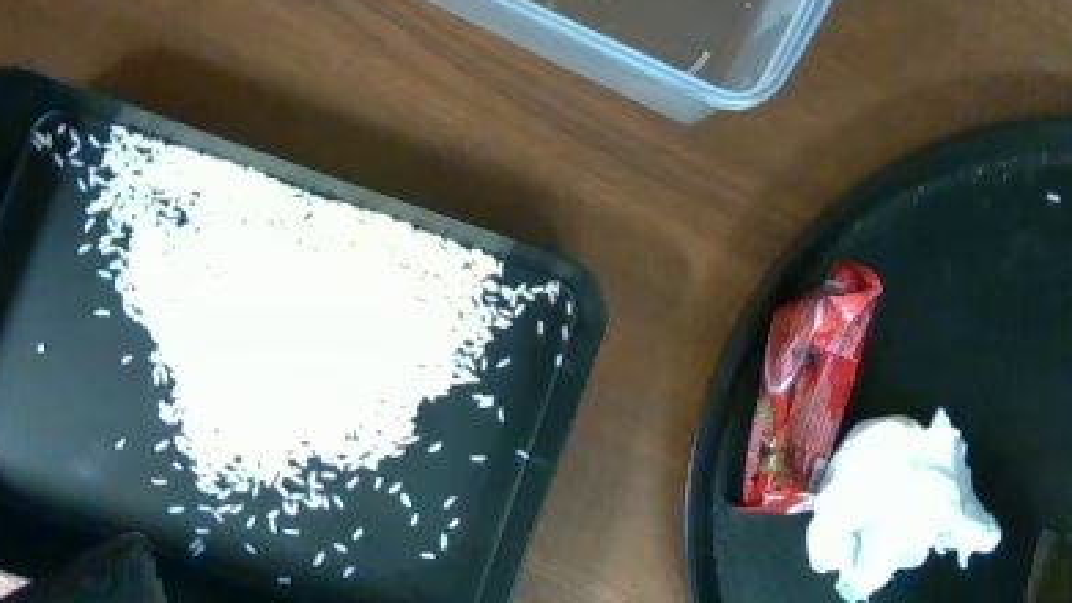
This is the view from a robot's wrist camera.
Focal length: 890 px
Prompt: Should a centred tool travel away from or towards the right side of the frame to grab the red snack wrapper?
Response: Towards

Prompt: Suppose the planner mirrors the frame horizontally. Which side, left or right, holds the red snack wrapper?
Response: Left

